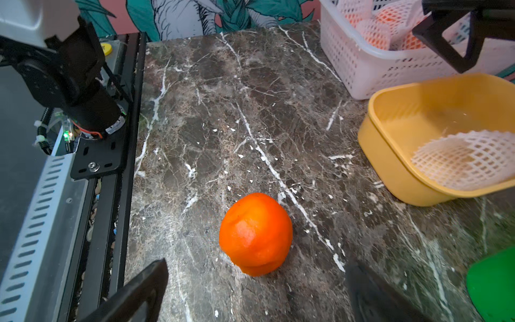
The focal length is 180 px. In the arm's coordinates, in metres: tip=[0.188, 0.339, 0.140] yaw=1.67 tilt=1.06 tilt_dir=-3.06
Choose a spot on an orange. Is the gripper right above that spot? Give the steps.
Orange: pixel (256, 229)
Spot straight below the gripper: (252, 283)
Gap right in the picture: about 0.003 m
Gap up in the picture: about 0.037 m
Picture right, in the arm's axes = (cos(yaw), sin(yaw)) = (cos(1.67), sin(1.67)) = (-0.099, 0.995)
Picture up, in the arm's axes = (-sin(yaw), cos(yaw)) = (-0.995, -0.099)
Move = gap right * picture right + gap up * picture up = 0.003 * (-0.099, 0.995) + 0.037 * (-0.995, -0.099) = (-0.037, -0.001) m
Target = tip + move = (0.188, 0.339) + (-0.037, -0.001) = (0.151, 0.338) m
Length of the move = sqrt((-0.037)^2 + (-0.001)^2) = 0.037 m
Lined up (within 0.02 m)? 0.037 >= 0.02, so no
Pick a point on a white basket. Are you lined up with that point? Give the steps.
White basket: pixel (371, 69)
Spot straight below the gripper: (252, 283)
Gap right in the picture: about 0.179 m
Gap up in the picture: about 0.262 m
Picture right, in the arm's axes = (cos(yaw), sin(yaw)) = (cos(1.67), sin(1.67)) = (-0.099, 0.995)
Picture up, in the arm's axes = (-sin(yaw), cos(yaw)) = (-0.995, -0.099)
Move = gap right * picture right + gap up * picture up = 0.179 * (-0.099, 0.995) + 0.262 * (-0.995, -0.099) = (-0.278, 0.152) m
Target = tip + move = (0.188, 0.339) + (-0.278, 0.152) = (-0.090, 0.491) m
Length of the move = sqrt((-0.278)^2 + 0.152^2) = 0.317 m
Lined up (within 0.02 m)? 0.317 >= 0.02, so no
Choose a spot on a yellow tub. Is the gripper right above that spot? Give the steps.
Yellow tub: pixel (417, 112)
Spot straight below the gripper: (252, 283)
Gap right in the picture: about 0.291 m
Gap up in the picture: about 0.244 m
Picture right, in the arm's axes = (cos(yaw), sin(yaw)) = (cos(1.67), sin(1.67)) = (-0.099, 0.995)
Picture up, in the arm's axes = (-sin(yaw), cos(yaw)) = (-0.995, -0.099)
Move = gap right * picture right + gap up * picture up = 0.291 * (-0.099, 0.995) + 0.244 * (-0.995, -0.099) = (-0.272, 0.265) m
Target = tip + move = (0.188, 0.339) + (-0.272, 0.265) = (-0.084, 0.604) m
Length of the move = sqrt((-0.272)^2 + 0.265^2) = 0.380 m
Lined up (within 0.02 m)? 0.380 >= 0.02, so no
